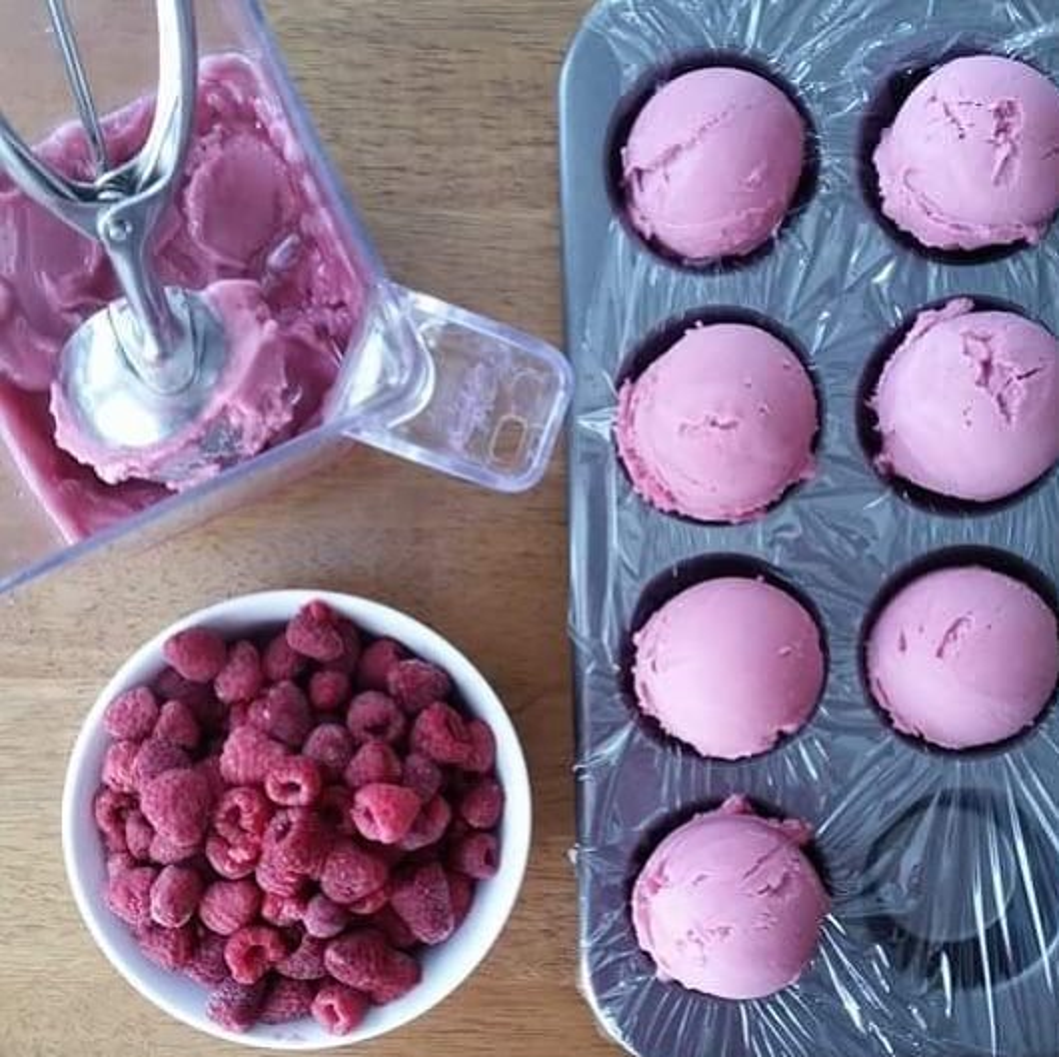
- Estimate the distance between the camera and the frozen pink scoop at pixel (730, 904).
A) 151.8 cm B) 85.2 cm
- B
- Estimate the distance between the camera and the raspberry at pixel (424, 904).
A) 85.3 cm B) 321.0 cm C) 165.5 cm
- A
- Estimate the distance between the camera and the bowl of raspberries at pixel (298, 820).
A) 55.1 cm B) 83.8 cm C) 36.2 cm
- B
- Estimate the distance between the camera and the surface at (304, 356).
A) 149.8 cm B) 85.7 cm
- B
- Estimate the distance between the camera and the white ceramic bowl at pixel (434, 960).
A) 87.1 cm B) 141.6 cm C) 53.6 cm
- A
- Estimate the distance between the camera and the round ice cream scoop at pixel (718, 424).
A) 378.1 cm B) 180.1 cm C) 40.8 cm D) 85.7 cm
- D
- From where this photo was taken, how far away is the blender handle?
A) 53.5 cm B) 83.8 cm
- B
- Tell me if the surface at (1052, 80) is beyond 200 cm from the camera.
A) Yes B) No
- B
